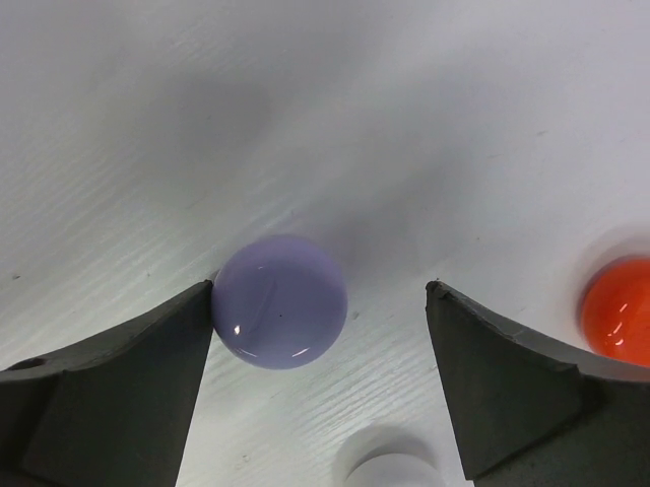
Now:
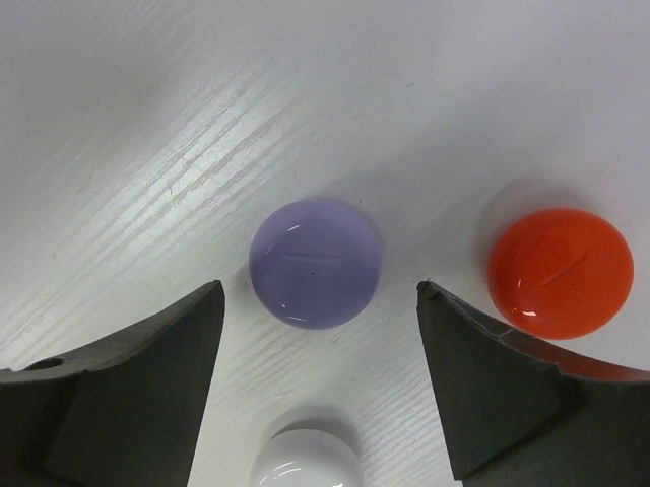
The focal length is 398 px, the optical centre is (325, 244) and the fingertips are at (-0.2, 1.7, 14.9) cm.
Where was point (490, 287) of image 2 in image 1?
[585, 331]
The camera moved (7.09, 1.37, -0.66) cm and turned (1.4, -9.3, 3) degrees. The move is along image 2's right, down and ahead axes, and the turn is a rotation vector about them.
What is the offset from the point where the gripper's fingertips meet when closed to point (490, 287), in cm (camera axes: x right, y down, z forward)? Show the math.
In image 1: (585, 331)
Lens distortion: small
Corrected for the turn = (585, 331) rotated by (-1.4, 9.3, -3) degrees = (696, 336)
Shift in x = 696 - 490 = 206 px
Pixels from centre = 696 - 325 = 371 px
Depth = (focal length × move right - pixels from centre × move ahead) / shift = (398 × 7.09 - 371 × (-0.66)) / 206 = (2821.82 - (-244.86)) / 206 = 3066.68 / 206 = 14.9 cm
Right of the camera = (x - centre x) × depth / focal length = (490 - 325) × 14.9 / 398 = 6.2 cm
Down from the camera = (y - centre y) × depth / focal length = (287 - 244) × 14.9 / 398 = 1.6 cm
Offset = (right, down, depth) - fingertips = (6.2, 1.6, 14.9) - (-0.2, 1.7, 14.9) = (6.4, -0.1, 0.0) cm
Between the fingers? no
